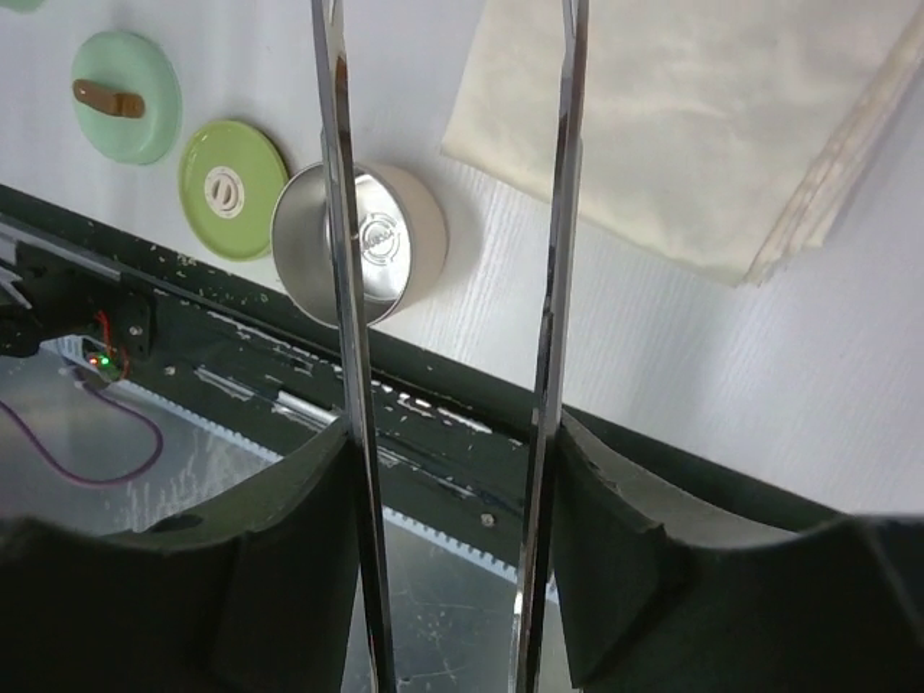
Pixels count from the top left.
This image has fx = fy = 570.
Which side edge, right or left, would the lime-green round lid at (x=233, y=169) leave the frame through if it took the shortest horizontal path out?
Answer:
left
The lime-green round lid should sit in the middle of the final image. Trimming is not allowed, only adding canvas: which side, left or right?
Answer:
left
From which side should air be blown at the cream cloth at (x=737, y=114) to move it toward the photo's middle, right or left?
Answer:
right
